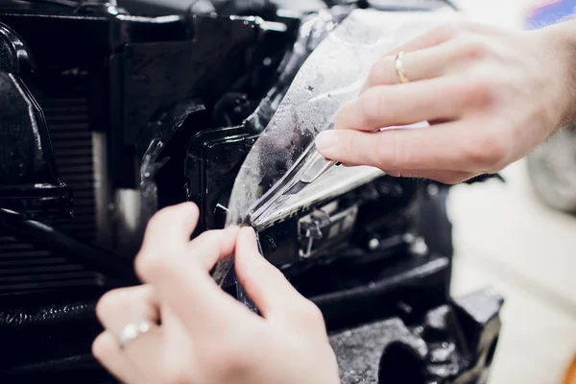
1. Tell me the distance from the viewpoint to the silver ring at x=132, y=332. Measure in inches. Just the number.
15.1
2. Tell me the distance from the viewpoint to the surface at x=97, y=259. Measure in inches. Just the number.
21.2
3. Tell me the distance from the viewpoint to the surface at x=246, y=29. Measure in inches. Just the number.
21.4
